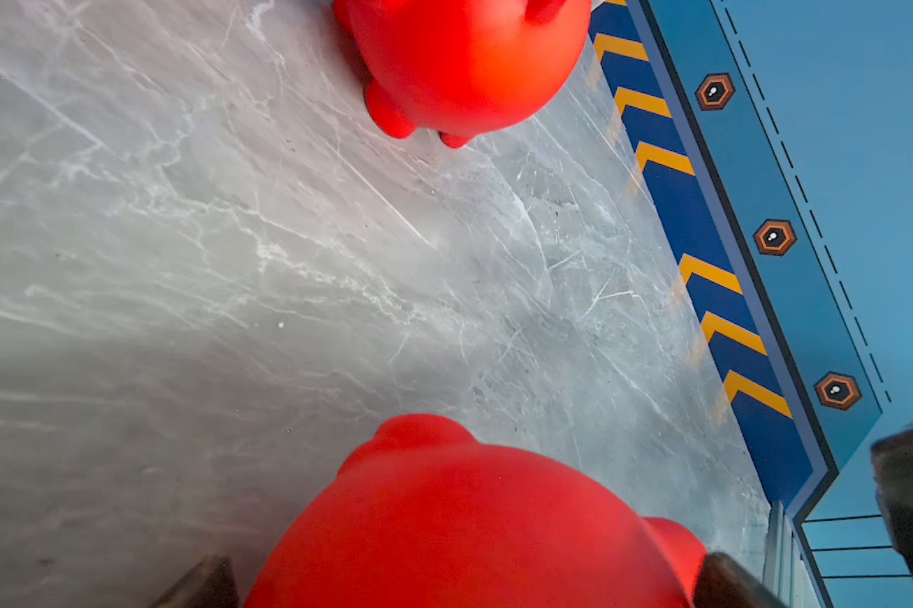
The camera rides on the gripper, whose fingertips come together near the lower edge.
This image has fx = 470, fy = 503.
the gripped red piggy bank at (471,601) distance from fingertips (metres)	0.03
